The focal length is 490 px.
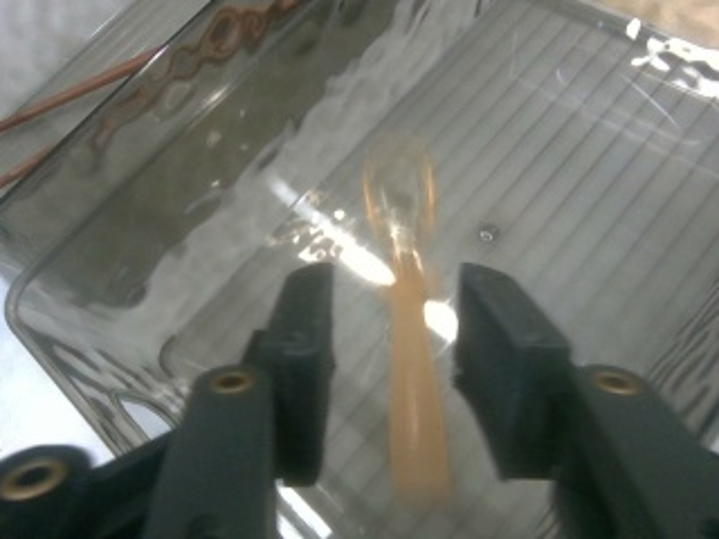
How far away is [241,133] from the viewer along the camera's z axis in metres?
0.169

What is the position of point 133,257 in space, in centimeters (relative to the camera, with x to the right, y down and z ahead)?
(-7.6, -0.4, 16.2)

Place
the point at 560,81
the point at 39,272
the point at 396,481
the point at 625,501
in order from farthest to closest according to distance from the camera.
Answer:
the point at 560,81 → the point at 396,481 → the point at 39,272 → the point at 625,501

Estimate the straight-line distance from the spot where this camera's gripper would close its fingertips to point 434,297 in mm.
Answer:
83

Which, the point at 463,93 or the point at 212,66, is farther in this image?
the point at 463,93

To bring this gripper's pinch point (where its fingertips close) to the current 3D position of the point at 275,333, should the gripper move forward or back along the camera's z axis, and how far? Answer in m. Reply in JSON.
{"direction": "back", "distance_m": 0.032}

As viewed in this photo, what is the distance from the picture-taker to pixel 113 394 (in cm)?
14.3

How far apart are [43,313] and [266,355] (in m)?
0.101

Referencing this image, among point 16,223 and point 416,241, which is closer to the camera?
point 16,223

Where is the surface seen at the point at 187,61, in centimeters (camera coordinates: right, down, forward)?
(-6.1, -7.3, 17.0)

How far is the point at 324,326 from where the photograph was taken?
0.084 metres

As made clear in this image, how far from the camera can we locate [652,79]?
0.700 ft

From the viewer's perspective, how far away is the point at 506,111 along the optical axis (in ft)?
0.720

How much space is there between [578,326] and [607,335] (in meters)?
0.010

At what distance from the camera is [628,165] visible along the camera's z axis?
20.0 cm

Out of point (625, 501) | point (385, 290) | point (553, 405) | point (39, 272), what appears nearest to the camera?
point (625, 501)

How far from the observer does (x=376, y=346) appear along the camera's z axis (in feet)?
0.619

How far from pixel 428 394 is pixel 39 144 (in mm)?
243

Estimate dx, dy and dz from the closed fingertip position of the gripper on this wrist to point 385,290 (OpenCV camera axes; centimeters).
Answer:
(0.3, 0.2, 8.4)

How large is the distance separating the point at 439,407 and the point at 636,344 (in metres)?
0.074

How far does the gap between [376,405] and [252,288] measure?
0.071m

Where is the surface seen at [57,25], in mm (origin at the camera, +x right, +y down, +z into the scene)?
(-169, -137, 269)

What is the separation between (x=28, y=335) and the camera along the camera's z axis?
5.11 inches

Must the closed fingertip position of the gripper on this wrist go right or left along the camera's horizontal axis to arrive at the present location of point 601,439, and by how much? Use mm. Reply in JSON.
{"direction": "right", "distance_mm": 22}

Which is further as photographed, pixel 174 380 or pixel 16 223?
pixel 174 380

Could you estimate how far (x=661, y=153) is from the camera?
0.200 meters

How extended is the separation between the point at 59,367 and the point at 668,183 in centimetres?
22.1
